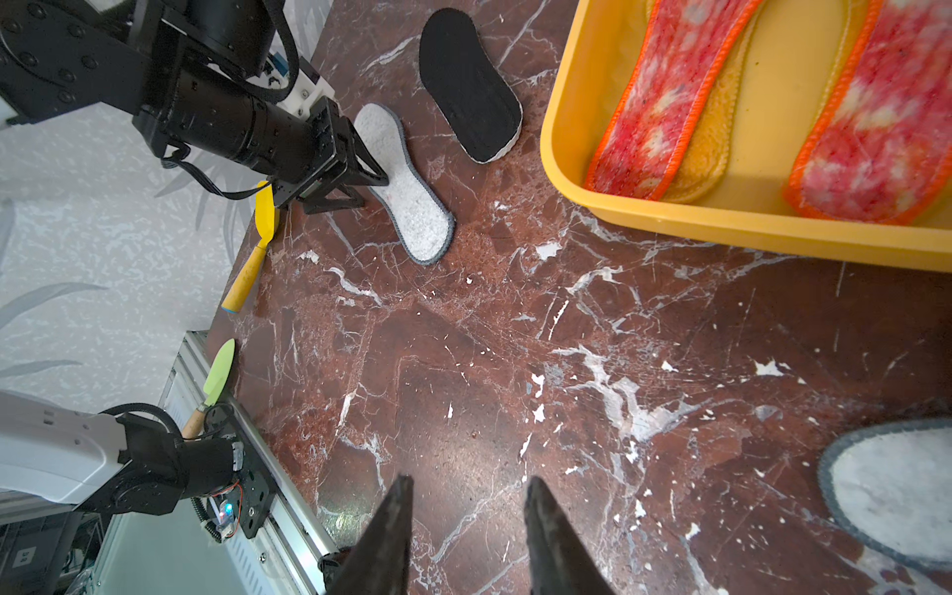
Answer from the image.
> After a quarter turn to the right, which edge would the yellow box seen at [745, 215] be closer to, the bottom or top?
bottom
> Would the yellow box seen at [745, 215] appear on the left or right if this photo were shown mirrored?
left
